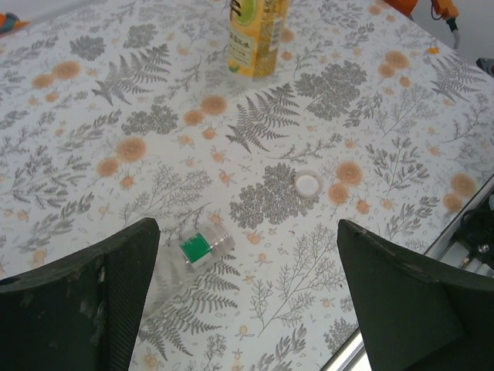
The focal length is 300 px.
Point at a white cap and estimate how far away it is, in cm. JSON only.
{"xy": [309, 183], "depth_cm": 44.1}
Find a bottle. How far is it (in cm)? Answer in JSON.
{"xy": [208, 246], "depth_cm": 34.0}
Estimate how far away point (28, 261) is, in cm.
36.6
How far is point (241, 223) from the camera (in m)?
0.409
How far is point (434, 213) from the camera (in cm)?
43.9
